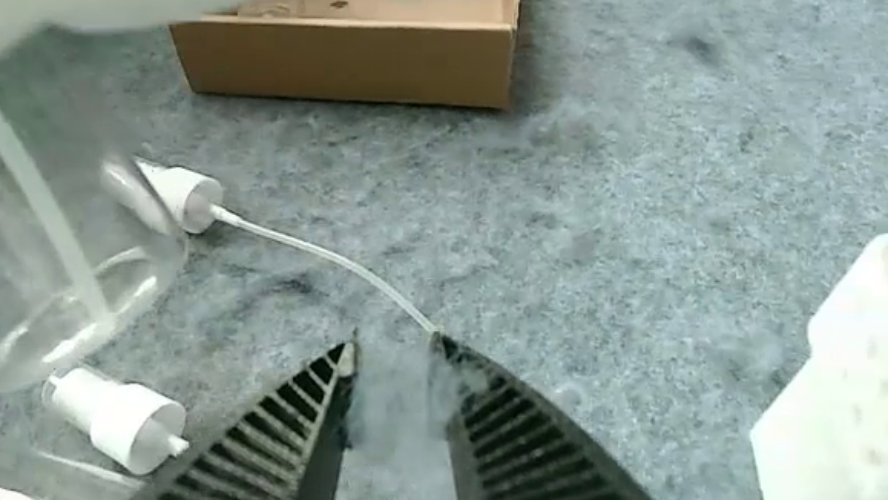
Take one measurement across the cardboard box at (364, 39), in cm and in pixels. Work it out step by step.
Actual size ≈ 14.8 cm
Opposite edges: (172, 32), (512, 46)
Apparent size = √((512 − 172)² + (46 − 32)²) = 340 px
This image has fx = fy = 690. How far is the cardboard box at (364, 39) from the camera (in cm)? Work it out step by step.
Distance from the camera = focal length × actual size ÷ apparent size = 690 × 14.8 ÷ 340 = 30.0 cm
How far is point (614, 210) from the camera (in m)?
0.276
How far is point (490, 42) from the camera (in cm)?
29.1
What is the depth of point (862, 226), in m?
0.268
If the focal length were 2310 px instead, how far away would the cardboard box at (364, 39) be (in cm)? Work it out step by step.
Distance from the camera = focal length × actual size ÷ apparent size = 2310 × 14.8 ÷ 340 = 100.6 cm
